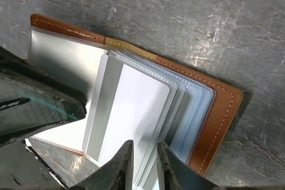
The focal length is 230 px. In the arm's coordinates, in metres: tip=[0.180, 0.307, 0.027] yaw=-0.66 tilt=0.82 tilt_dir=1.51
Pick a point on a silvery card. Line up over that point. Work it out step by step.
Silvery card: pixel (132, 110)
Going straight down, the gripper lands at: (148, 144)
Error right in the image ≈ -0.012 m
Error up in the image ≈ 0.021 m
Image right, in the arm's axes = (cos(yaw), sin(yaw)) = (cos(-0.66), sin(-0.66)) = (0.790, -0.613)
Image up, in the arm's axes = (-sin(yaw), cos(yaw)) = (0.613, 0.790)
Move = error right × image right + error up × image up = -0.012 × (0.790, -0.613) + 0.021 × (0.613, 0.790) = (0.003, 0.024) m
Target = tip + move = (0.180, 0.307) + (0.003, 0.024) = (0.183, 0.331) m
Distance to move = √(0.003² + 0.024²) = 0.024 m
Already lined up (within 0.02 m)? 0.024 ≥ 0.02, so no
